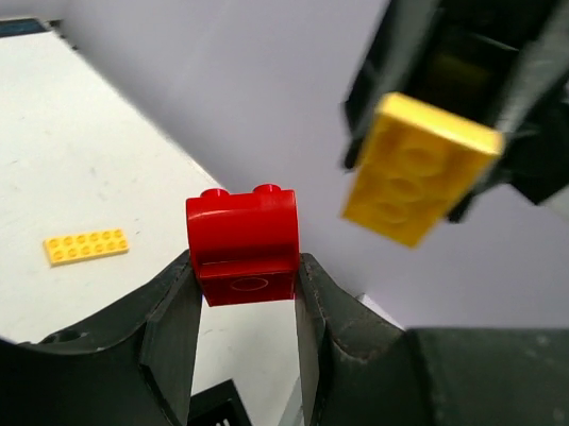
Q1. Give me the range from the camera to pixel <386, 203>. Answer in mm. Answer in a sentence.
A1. The range from the camera to pixel <386, 203> is 140 mm.

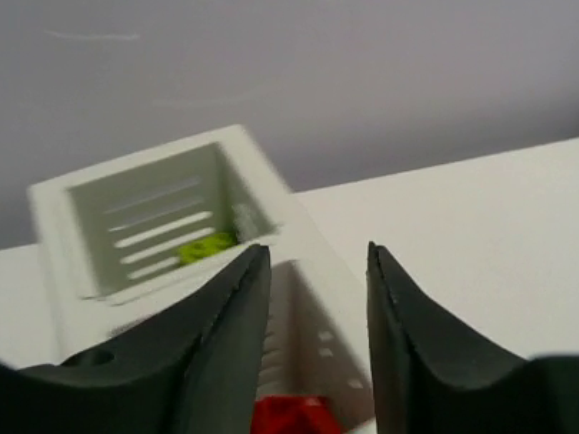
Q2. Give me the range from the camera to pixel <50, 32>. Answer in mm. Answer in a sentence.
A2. The range from the camera to pixel <50, 32> is 366 mm.

